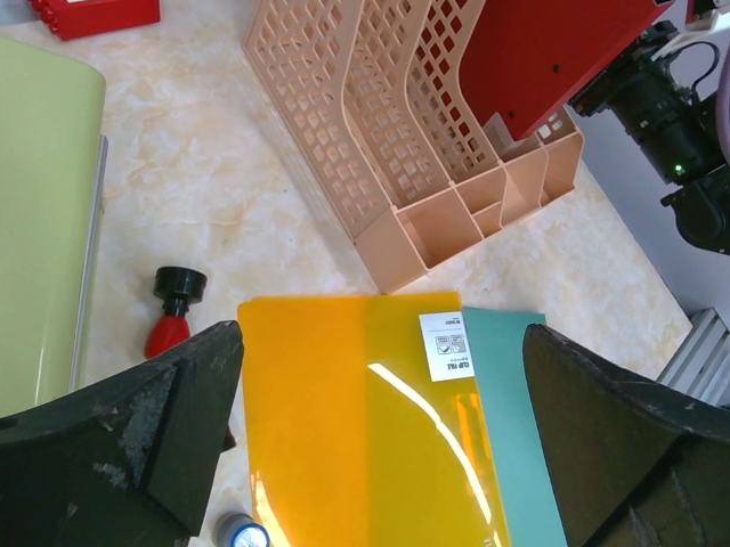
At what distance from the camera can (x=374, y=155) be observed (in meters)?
0.571

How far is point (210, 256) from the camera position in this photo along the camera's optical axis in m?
0.461

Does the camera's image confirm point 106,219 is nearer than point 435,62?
Yes

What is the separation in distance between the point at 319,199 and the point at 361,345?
16.1 centimetres

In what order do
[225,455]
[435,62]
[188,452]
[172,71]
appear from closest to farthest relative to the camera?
[188,452] < [225,455] < [172,71] < [435,62]

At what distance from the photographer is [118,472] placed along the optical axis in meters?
0.083

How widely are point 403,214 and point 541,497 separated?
1.100ft

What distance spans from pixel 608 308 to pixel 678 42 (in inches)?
13.81

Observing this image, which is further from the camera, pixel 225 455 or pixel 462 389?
pixel 462 389

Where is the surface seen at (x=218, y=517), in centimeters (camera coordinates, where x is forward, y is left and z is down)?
(39.2, 11.6, 19.4)

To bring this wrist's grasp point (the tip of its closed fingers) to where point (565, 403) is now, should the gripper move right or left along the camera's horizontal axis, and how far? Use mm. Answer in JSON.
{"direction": "right", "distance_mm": 42}

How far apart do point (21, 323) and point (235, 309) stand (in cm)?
23.2

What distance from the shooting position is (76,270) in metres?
0.252

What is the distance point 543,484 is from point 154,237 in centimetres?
47.0

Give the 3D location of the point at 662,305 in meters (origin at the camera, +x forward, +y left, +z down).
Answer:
(0.728, -0.449, 0.049)

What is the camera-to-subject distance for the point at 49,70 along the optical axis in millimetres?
266

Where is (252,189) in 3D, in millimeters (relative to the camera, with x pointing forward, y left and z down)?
(500, 113, -85)

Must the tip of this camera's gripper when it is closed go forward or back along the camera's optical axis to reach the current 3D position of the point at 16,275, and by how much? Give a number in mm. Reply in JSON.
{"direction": "forward", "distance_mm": 83}

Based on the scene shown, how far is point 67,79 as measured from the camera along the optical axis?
27.0 cm

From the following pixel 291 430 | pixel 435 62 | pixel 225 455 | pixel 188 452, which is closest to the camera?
pixel 188 452

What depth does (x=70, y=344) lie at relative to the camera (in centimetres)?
24.3

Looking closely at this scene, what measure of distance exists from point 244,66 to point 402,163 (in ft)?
0.666

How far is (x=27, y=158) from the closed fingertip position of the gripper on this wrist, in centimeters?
21.3

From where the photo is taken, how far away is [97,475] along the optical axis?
0.252 ft

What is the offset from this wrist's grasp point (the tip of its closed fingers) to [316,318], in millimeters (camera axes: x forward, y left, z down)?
(335, 51, 25)

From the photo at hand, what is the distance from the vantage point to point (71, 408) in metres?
0.085

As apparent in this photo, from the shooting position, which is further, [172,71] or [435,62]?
[435,62]
